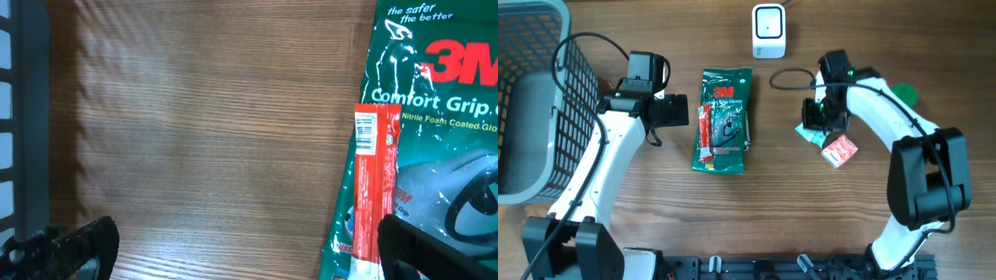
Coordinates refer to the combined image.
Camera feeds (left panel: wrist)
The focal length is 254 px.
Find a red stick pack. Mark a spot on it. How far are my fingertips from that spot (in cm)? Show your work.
Where the fingertips would meet: at (247, 230), depth: about 9.5 cm
Red stick pack: at (377, 179), depth: about 19.1 cm
Ahead = object depth - fingertip depth = 19.1 - 9.5 = 9.6 cm
Right of the fingertips: about 9.8 cm
Down from the fingertips: about -0.4 cm
Straight-line distance = sqrt(ahead^2 + right^2 + down^2) = sqrt(9.6^2 + 9.8^2 + (-0.4)^2) = 13.7 cm
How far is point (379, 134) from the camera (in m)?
0.189
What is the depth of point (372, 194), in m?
0.192
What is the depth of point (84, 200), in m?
0.237
